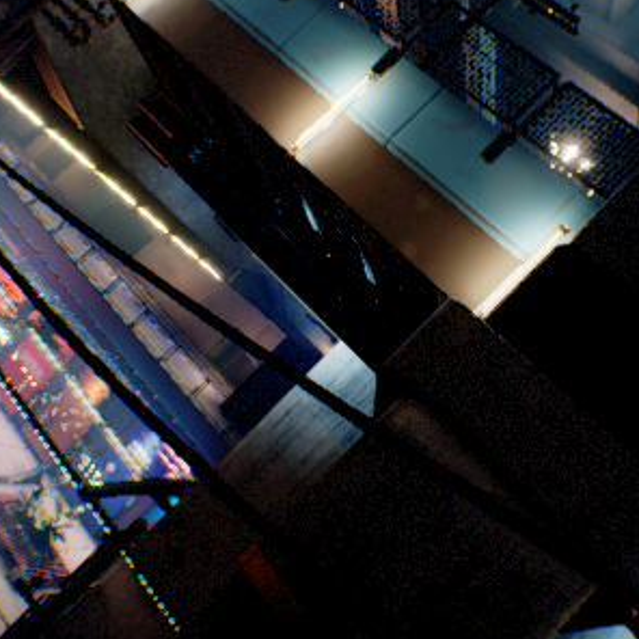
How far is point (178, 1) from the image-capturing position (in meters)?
12.9

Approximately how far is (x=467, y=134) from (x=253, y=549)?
22.6ft

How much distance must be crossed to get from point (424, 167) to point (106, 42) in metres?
8.00

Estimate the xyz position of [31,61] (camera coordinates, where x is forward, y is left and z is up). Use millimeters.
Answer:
(15405, 6346, 5768)

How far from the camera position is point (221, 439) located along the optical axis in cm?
3240

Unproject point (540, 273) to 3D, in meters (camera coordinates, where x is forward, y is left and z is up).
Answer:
(9.23, -3.03, 0.66)

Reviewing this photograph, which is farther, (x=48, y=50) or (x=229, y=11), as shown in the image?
(x=48, y=50)

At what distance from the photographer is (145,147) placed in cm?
1758

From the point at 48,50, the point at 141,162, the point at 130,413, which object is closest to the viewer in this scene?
the point at 48,50

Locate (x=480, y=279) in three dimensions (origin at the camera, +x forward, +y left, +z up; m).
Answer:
(10.12, -2.41, 0.63)

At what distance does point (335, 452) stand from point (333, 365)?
2360 millimetres

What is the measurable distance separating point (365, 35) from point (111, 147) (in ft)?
25.6

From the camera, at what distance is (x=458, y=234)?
34.1 ft

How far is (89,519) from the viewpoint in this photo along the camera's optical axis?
32755 mm

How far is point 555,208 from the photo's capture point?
33.1ft

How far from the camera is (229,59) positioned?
1225 centimetres

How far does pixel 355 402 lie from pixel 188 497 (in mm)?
5235

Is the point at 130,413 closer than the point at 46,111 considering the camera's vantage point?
No

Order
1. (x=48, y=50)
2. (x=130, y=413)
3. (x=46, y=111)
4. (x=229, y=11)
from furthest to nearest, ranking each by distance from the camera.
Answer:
(x=130, y=413), (x=46, y=111), (x=48, y=50), (x=229, y=11)

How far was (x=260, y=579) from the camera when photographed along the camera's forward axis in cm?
905

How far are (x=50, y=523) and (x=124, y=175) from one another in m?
14.0

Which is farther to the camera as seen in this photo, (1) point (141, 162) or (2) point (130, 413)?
(2) point (130, 413)

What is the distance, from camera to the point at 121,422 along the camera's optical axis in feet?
111
